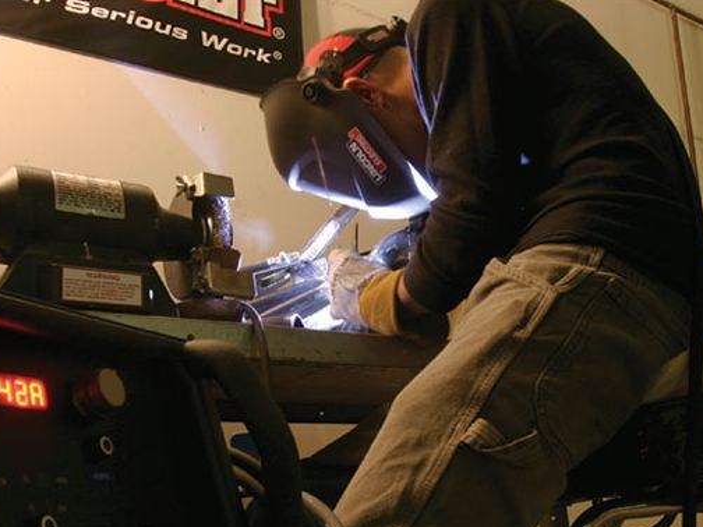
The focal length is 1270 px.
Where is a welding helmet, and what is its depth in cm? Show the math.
Location: (342, 130)
Edge pixels: (313, 48), (377, 218)
Size in pixels = √((377 - 313)² + (218 - 48)²) = 182 px
True size ≈ 33.5 cm
Distance from the camera = focal length × true size / size in pixels = 1270 × 33.5 / 182 = 233.8 cm
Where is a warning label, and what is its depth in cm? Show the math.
Location: (102, 287)
Edge pixels: (63, 283), (141, 290)
Size in pixels = √((141 - 63)² + (290 - 283)²) = 78 px
True size ≈ 12.1 cm
Distance from the camera = focal length × true size / size in pixels = 1270 × 12.1 / 78 = 197.0 cm
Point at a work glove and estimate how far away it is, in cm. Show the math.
Location: (363, 292)
Edge pixels: (331, 251), (398, 333)
Size in pixels = √((398 - 331)² + (333 - 251)²) = 106 px
True size ≈ 18.7 cm
Distance from the camera = focal length × true size / size in pixels = 1270 × 18.7 / 106 = 224.0 cm
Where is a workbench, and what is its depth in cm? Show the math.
Location: (308, 363)
Edge pixels: (94, 312), (406, 382)
Size in pixels = √((406 - 94)² + (382 - 312)²) = 320 px
True size ≈ 56.2 cm
Distance from the camera = focal length × true size / size in pixels = 1270 × 56.2 / 320 = 223.0 cm
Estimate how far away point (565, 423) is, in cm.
178.6
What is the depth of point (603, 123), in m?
1.95
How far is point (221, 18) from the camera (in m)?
3.09
